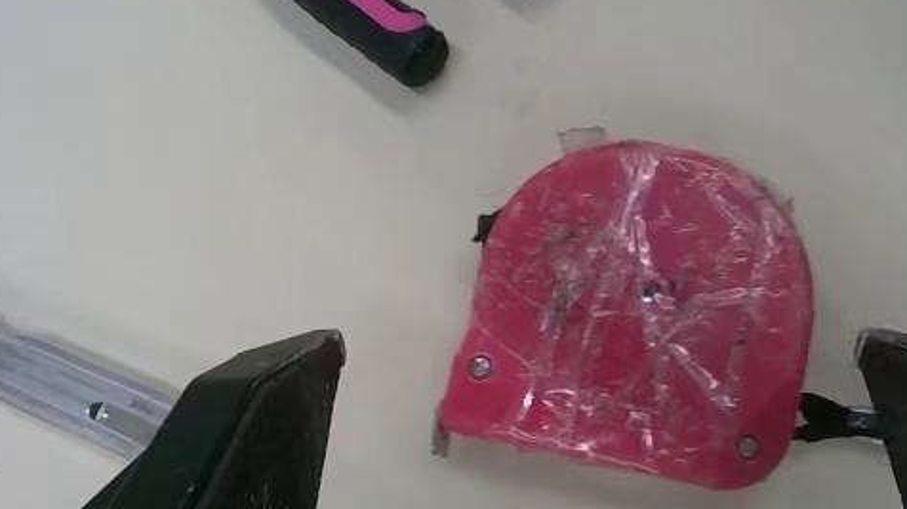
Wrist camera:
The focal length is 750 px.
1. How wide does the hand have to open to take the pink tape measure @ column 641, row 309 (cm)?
Probably around 5.7 centimeters.
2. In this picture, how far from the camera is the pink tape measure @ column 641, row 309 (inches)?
Around 5.0 inches.
